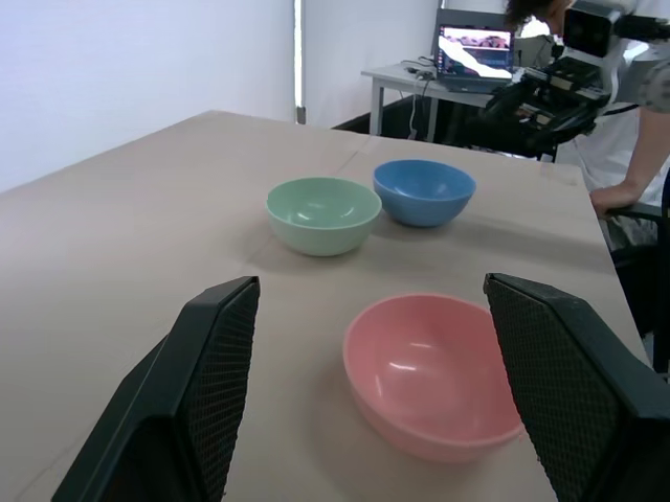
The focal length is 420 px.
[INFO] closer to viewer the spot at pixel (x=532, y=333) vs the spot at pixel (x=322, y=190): The spot at pixel (x=532, y=333).
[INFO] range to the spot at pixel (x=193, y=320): 2.9in.
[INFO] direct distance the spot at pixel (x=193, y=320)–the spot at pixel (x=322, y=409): 9.8in.
